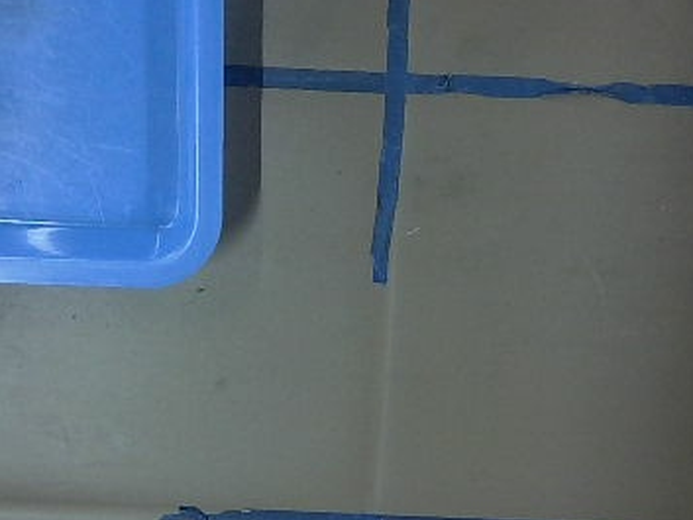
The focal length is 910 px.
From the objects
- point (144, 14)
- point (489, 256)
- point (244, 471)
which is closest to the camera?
point (144, 14)

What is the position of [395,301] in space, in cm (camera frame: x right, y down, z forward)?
(2.5, 2.1, 46.9)

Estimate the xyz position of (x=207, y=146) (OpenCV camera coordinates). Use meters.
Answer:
(-0.064, -0.052, 0.417)

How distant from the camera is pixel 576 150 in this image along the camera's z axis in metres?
0.449

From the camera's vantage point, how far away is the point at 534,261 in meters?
0.464

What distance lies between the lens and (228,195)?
45.4cm

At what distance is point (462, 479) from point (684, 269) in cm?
16.1

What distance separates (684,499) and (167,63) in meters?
0.357

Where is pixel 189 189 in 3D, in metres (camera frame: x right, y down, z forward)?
(-0.074, -0.034, 0.432)

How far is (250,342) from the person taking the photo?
0.475m

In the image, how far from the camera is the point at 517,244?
462 mm

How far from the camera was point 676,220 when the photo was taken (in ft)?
1.505

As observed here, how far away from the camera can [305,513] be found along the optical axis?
50.1cm

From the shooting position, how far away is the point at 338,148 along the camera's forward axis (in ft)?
1.470

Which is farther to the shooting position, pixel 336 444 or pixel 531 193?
pixel 336 444

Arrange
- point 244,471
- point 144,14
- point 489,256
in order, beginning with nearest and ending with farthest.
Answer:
point 144,14
point 489,256
point 244,471

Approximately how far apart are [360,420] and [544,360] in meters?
0.102

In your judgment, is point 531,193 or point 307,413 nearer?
point 531,193

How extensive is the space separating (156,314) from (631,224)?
0.246 metres

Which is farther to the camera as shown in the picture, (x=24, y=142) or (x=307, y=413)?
(x=307, y=413)

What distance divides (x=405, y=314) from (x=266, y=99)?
0.131 meters

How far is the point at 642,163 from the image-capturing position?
451 millimetres

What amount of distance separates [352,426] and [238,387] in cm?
6.4
